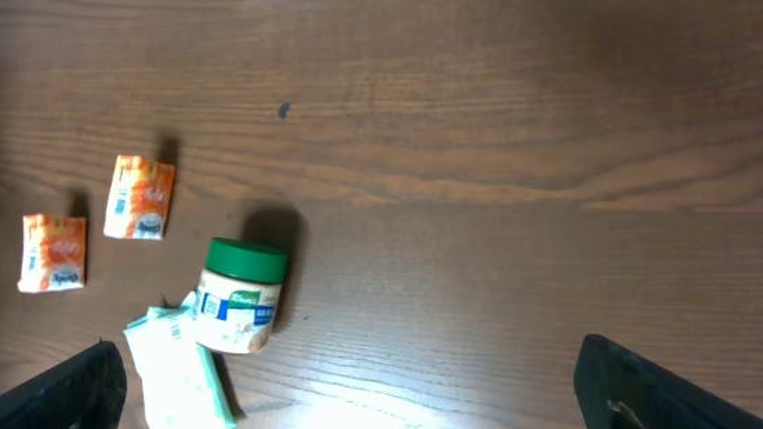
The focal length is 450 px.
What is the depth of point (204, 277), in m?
0.358
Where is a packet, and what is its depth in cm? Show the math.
Position in the image: (140, 197)
Edge pixels: (131, 238), (147, 161)
Size in the image = sqrt((147 - 131)^2 + (238 - 161)^2) = 79 px
Real size: about 7.1 cm
Depth = focal length * real size / size in the image = 450 * 7.1 / 79 = 40.4 cm
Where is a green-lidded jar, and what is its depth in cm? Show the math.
Position in the image: (246, 265)
Edge pixels: (197, 287), (275, 306)
Size in the image = sqrt((275 - 197)^2 + (306 - 287)^2) = 80 px
Real size: about 6.4 cm
Depth = focal length * real size / size in the image = 450 * 6.4 / 80 = 36.0 cm
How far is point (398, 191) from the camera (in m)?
0.383
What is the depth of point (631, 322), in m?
0.326
